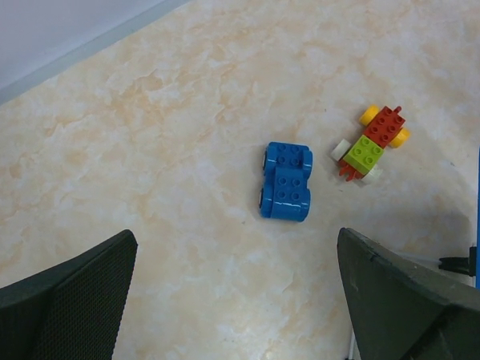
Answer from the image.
Question: If I put my fingers on the left side of the blue toy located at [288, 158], from the camera's view, are they between the blue toy and the green brick located at [364, 154]?
Answer: no

Question: If a caption for this image read 'the green brick located at [364, 154] is on the left, the blue toy is on the right', would the caption contain an error?
Answer: yes

